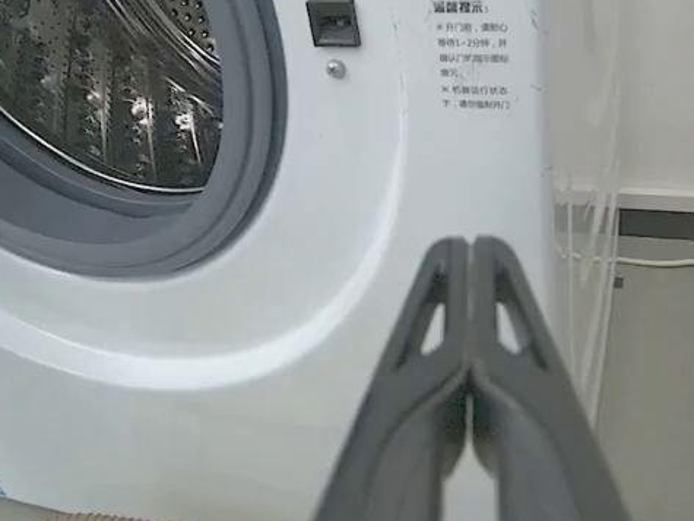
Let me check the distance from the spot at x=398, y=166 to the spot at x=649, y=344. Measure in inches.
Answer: 21.5 in
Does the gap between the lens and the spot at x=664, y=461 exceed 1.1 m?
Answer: no
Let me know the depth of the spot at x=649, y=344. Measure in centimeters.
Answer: 75.9 cm
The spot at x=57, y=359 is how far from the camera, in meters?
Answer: 0.554 m
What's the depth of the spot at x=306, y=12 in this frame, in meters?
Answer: 0.322 m
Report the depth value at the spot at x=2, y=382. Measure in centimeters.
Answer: 60.0 cm
